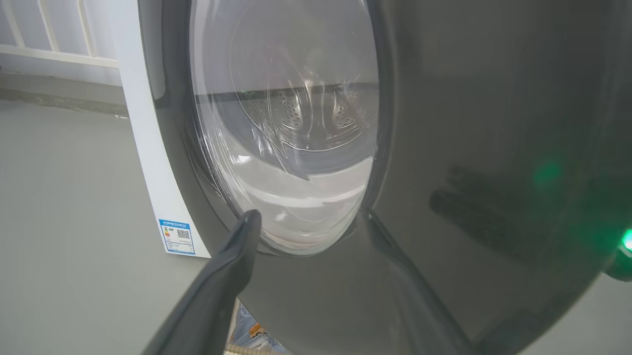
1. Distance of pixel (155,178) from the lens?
46.1 cm
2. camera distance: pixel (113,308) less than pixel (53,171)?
yes
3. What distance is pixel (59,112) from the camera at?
107.5 cm
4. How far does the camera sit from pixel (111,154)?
89.8 cm
